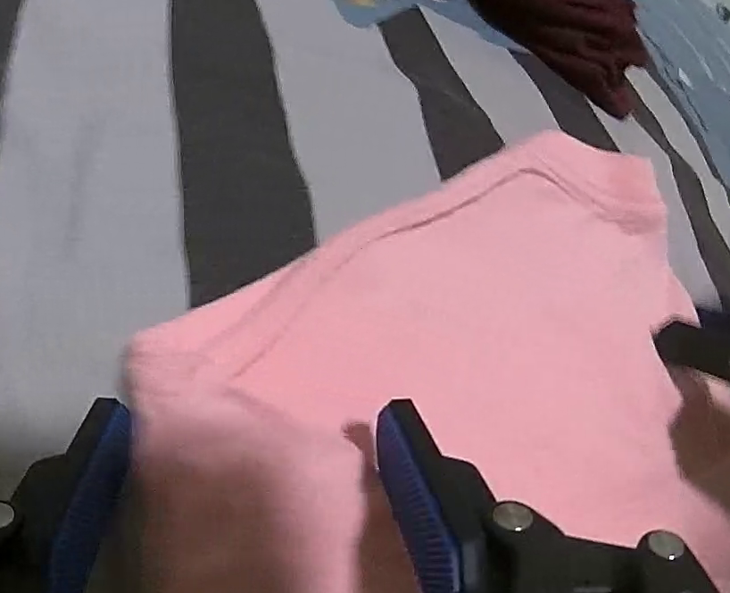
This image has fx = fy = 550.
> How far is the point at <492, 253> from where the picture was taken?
approximately 0.184 m
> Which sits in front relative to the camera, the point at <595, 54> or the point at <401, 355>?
the point at <401, 355>
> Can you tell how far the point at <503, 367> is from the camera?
approximately 0.165 m
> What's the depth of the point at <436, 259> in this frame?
approximately 0.172 m
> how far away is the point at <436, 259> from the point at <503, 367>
approximately 0.039 m
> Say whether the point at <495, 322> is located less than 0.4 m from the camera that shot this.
yep
